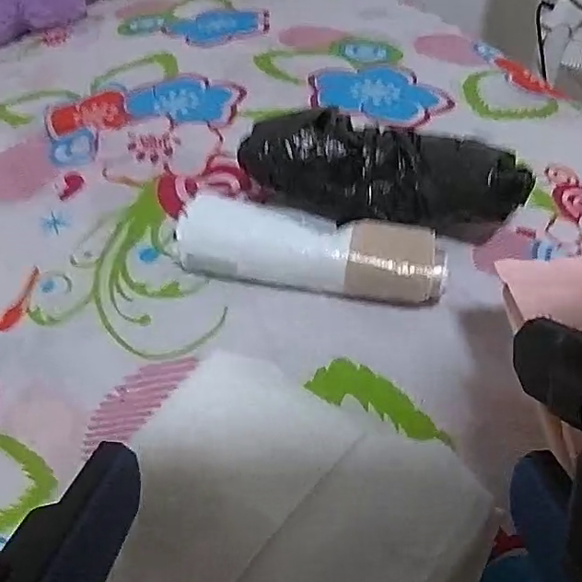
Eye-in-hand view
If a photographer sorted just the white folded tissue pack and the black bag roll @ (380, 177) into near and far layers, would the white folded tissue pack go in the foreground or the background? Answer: the foreground
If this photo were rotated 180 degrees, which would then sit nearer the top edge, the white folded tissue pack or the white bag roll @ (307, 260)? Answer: the white folded tissue pack
